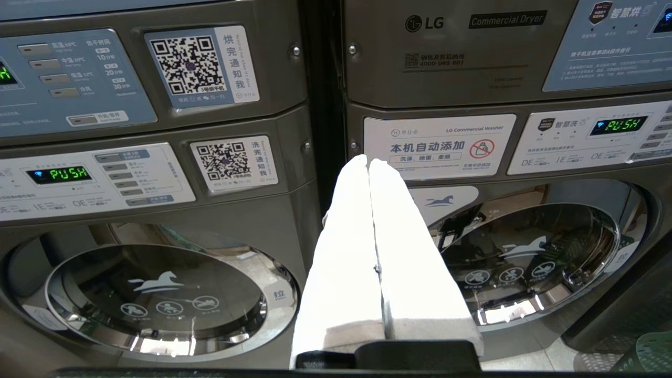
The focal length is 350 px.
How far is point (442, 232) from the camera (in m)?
0.607
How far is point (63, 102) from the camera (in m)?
0.362
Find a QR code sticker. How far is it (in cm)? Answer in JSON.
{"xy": [187, 56], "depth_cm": 35.1}
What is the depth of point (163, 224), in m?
0.519
